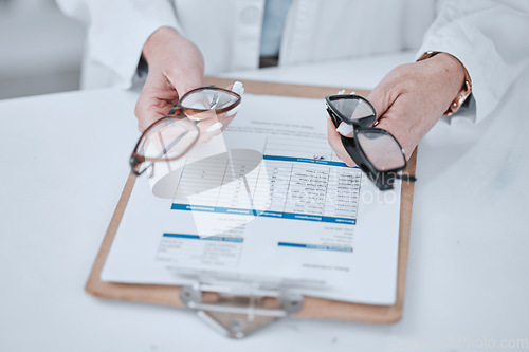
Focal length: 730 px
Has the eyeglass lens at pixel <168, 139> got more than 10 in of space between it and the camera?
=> Yes
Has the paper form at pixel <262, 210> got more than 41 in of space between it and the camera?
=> No
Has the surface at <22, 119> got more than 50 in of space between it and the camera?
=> No
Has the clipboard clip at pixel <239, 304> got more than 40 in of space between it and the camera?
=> No
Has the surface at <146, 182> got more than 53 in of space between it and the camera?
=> No
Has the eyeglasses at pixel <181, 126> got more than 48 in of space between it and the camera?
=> No
